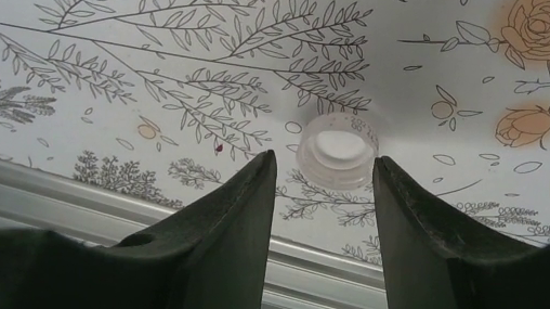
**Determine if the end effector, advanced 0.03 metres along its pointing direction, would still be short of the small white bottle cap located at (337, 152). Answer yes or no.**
No

